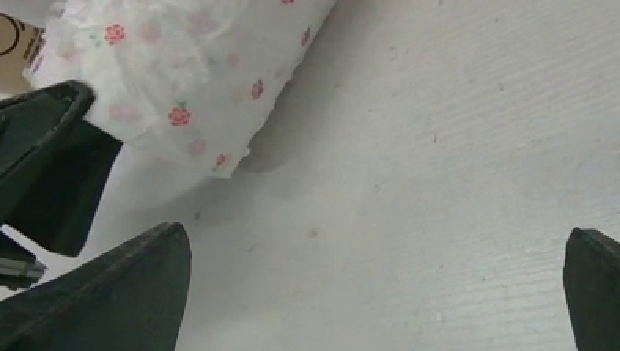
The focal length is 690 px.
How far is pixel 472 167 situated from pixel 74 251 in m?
0.201

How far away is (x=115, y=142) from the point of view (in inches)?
13.27

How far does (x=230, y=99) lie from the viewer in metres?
0.337

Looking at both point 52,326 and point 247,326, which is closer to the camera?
point 52,326

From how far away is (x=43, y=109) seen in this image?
1.029ft

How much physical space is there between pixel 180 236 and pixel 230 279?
0.785 ft

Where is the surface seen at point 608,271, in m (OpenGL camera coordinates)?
(0.053, -0.017, -0.115)

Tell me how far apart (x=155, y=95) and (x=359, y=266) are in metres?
0.123

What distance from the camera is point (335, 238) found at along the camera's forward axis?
339 mm

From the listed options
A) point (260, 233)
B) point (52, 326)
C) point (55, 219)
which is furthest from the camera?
point (260, 233)

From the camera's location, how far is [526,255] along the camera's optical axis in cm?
27.0

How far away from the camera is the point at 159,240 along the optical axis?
13.5 centimetres

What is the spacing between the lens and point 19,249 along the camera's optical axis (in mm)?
331

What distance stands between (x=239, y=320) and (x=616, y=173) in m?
0.211

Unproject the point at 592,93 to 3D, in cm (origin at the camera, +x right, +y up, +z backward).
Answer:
(11.4, 3.3, -26.3)

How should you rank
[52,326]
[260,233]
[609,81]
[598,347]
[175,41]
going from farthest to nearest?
[260,233] > [175,41] > [609,81] > [598,347] > [52,326]

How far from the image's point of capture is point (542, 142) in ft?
0.900

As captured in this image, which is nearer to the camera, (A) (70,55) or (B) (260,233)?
(A) (70,55)

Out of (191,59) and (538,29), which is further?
(191,59)

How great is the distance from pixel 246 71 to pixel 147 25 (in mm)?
50

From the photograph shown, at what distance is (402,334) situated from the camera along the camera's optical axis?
0.303m

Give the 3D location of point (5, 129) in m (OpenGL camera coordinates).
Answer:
(-0.131, 0.020, -0.313)

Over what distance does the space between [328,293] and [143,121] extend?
0.118 m
